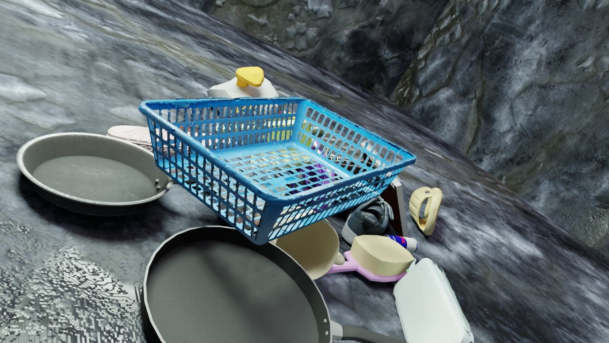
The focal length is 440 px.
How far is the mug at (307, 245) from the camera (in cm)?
66.2
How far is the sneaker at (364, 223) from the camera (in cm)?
92.1
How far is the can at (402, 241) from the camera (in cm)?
90.6
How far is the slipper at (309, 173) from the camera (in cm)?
90.6
